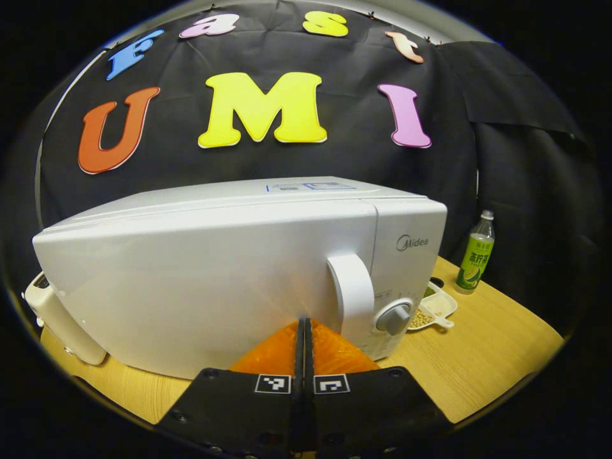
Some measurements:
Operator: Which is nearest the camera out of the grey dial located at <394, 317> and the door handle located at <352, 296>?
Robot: door handle
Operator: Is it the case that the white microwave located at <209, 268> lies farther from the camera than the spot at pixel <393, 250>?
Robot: No
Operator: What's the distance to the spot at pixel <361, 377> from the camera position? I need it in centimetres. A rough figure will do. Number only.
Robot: 6
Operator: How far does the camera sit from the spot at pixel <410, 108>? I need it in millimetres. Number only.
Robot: 533
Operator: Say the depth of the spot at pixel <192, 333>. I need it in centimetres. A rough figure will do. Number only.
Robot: 12
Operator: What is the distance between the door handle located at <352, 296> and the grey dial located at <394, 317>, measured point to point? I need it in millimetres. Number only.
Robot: 80
